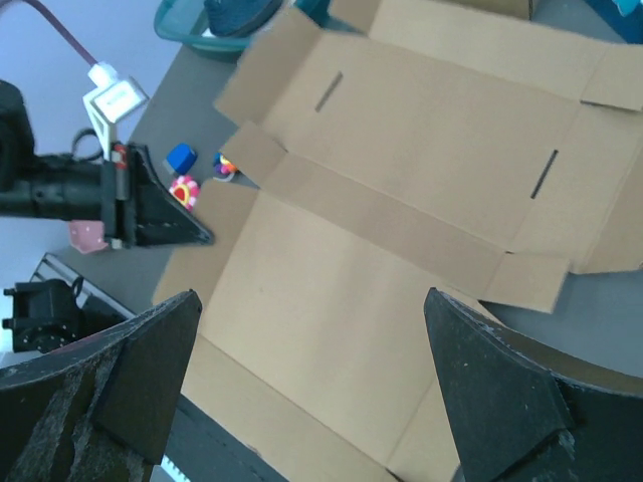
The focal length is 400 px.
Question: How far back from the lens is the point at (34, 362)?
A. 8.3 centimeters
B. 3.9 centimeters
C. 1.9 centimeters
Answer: A

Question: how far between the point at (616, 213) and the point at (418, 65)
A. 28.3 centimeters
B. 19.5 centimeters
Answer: A

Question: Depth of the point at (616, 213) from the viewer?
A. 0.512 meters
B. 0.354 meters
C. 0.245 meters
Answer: B

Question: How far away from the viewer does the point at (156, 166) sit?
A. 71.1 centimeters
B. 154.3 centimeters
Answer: A

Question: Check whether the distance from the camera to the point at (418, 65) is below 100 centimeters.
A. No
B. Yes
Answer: B

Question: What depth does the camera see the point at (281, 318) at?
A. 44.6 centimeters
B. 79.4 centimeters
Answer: A

